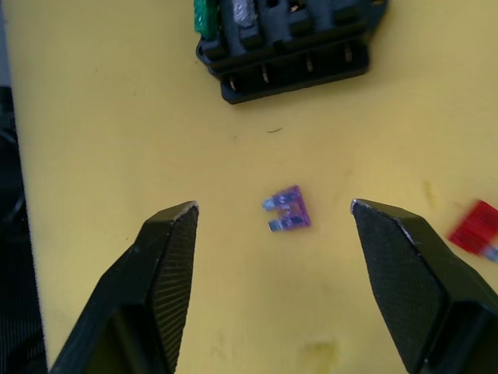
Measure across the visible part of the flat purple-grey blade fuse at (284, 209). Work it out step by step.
True size ≈ 1.7 cm
Opposite edges: (279, 192), (291, 229)
Size in the image = √((291 - 279)² + (229 - 192)²) = 39 px
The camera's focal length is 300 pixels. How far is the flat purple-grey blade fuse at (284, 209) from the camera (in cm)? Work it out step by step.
Distance = focal length · true size / size in the image = 300 · 1.7 / 39 = 13.1 cm
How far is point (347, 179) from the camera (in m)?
0.13
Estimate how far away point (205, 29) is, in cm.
11.2
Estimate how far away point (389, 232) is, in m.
0.08
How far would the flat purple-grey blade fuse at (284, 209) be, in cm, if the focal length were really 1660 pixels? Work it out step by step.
Distance = focal length · true size / size in the image = 1660 · 1.7 / 39 = 72.4 cm
